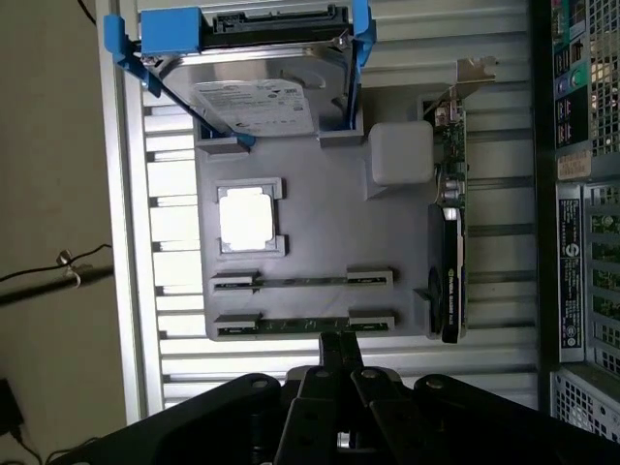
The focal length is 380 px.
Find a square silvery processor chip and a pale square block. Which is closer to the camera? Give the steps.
Square silvery processor chip: at (248, 218), depth ≈ 30.7 cm
Pale square block: at (401, 151), depth ≈ 17.7 cm
Comparison: 17.7 < 30.7
Answer: pale square block
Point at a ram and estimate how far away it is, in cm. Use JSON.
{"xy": [300, 325], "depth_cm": 31.3}
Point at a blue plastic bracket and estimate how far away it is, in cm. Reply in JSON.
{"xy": [364, 29], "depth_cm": 15.5}
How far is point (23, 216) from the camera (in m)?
1.22
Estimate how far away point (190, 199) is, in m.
0.33
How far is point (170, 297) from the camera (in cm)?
33.8
